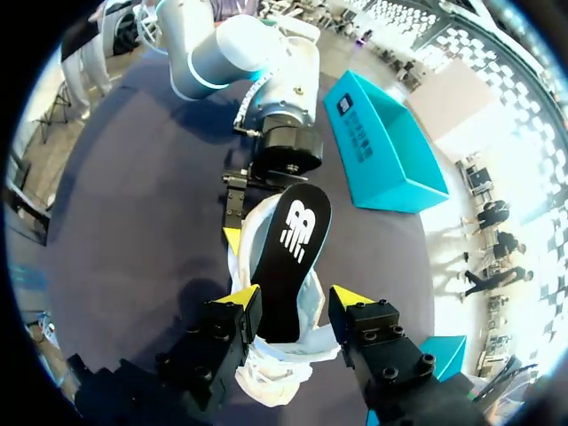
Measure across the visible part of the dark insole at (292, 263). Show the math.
True span: about 5.2 cm
Opposite edges: (261, 255), (310, 269)
Span in the image = sqrt((310 - 261)^2 + (269 - 255)^2) = 51 px
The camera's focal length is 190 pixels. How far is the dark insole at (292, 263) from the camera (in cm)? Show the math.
Distance from the camera = focal length * true span / span in the image = 190 * 5.2 / 51 = 19.4 cm
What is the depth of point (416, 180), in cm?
50.7
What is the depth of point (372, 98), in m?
0.480
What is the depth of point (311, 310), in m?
0.179
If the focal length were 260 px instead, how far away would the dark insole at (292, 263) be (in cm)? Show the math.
Distance from the camera = focal length * true span / span in the image = 260 * 5.2 / 51 = 26.5 cm
